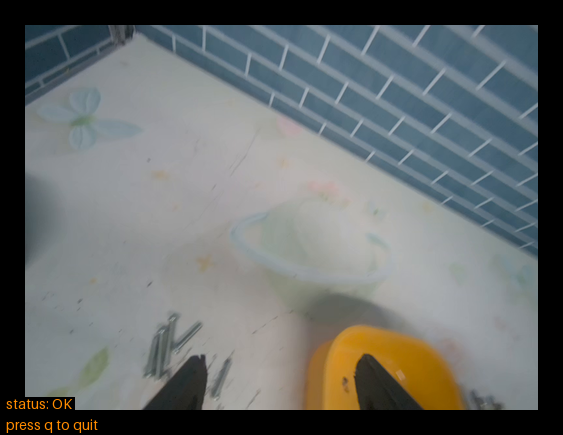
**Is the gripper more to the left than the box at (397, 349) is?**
Yes.

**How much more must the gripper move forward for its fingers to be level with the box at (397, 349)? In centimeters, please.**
Approx. 10.9 centimeters.

